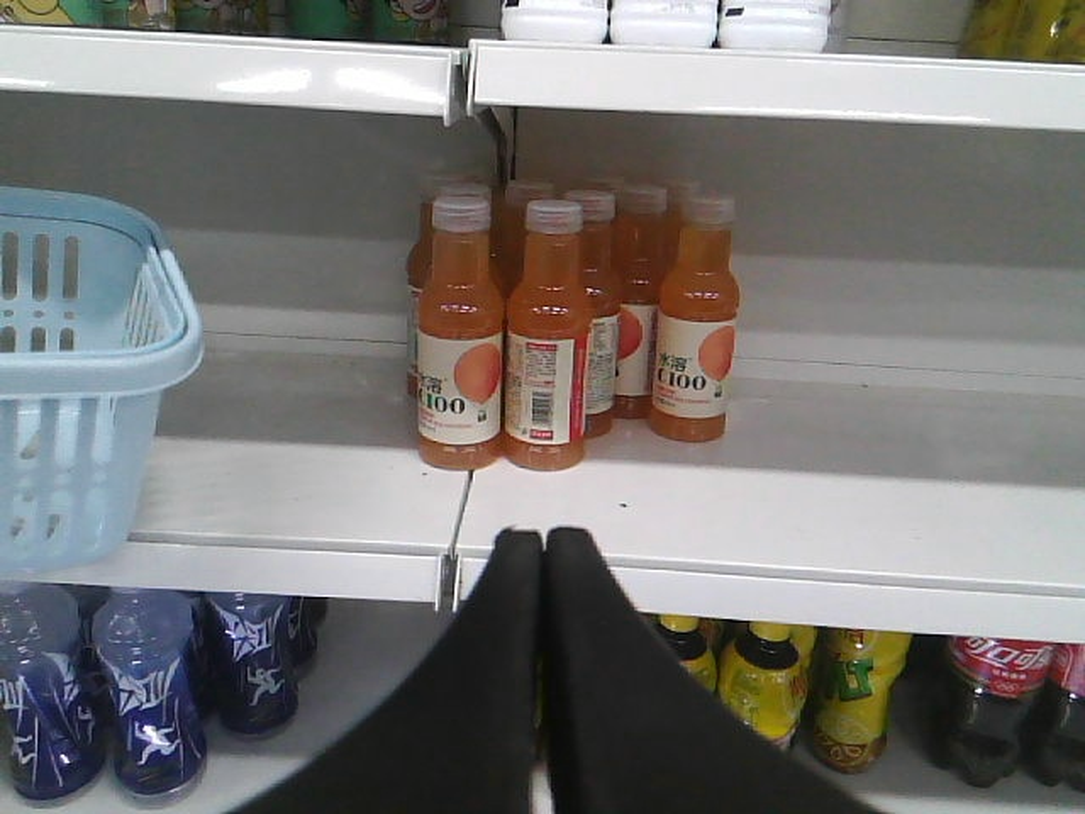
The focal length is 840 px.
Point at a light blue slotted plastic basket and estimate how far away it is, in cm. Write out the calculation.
Pixel: (99, 321)
Edge pixels: (101, 200), (101, 557)
Size in the image = 557 − 200 = 357 px
Real size ≈ 23.9 cm
Depth = focal length × real size / size in the image = 840 × 23.9 / 357 = 56.2 cm
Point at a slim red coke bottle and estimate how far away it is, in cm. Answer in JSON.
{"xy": [992, 677], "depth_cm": 70.4}
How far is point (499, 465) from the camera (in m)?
0.642
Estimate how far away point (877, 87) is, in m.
0.409
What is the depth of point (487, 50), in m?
0.408
